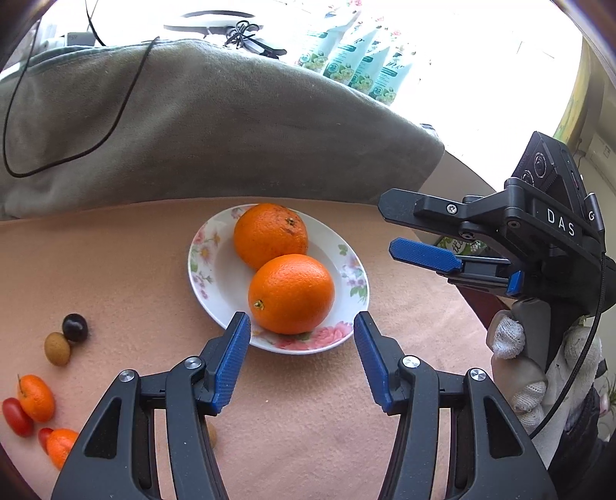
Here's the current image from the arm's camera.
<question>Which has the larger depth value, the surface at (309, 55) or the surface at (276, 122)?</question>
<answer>The surface at (309, 55)</answer>
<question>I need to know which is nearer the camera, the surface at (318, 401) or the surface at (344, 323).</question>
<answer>The surface at (318, 401)</answer>
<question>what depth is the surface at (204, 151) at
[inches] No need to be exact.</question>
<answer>8in</answer>
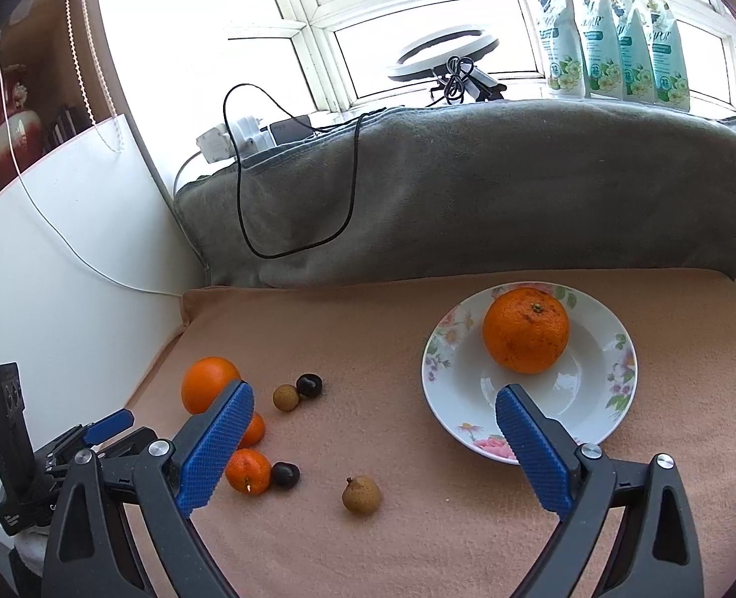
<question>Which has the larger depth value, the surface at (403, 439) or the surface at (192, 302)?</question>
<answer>The surface at (192, 302)</answer>
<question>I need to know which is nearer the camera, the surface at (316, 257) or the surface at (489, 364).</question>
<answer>The surface at (489, 364)</answer>
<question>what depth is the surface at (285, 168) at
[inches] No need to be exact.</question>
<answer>12in</answer>
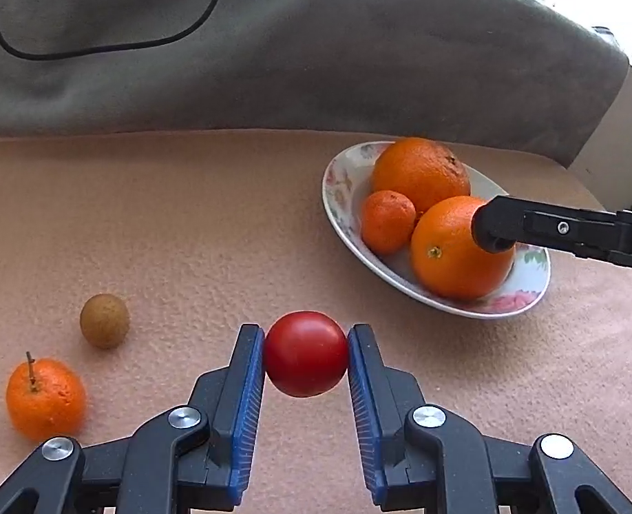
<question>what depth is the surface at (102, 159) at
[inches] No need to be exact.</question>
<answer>11in</answer>
